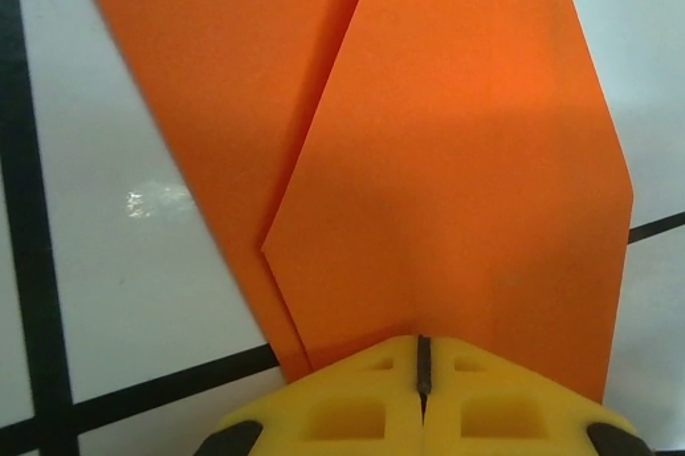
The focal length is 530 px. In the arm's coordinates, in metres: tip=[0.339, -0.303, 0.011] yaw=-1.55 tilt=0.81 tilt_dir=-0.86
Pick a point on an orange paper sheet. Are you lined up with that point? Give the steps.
Orange paper sheet: pixel (455, 206)
Where the gripper would land if lowered vertically: (412, 358)
Gap right in the picture ≈ 0.010 m
Gap up in the picture ≈ 0.028 m
Picture right, in the arm's axes = (cos(yaw), sin(yaw)) = (cos(-1.55), sin(-1.55)) = (0.021, -1.000)
Picture up, in the arm's axes = (-sin(yaw), cos(yaw)) = (1.000, 0.021)
Move = gap right · picture right + gap up · picture up = 0.010 · (0.021, -1.000) + 0.028 · (1.000, 0.021) = (0.028, -0.009) m
Goal = tip + move = (0.339, -0.303) + (0.028, -0.009) = (0.367, -0.312) m
Length of the move = √(0.028² + (-0.009)²) = 0.029 m
Lined up (within 0.02 m)? 0.029 ≥ 0.02, so no
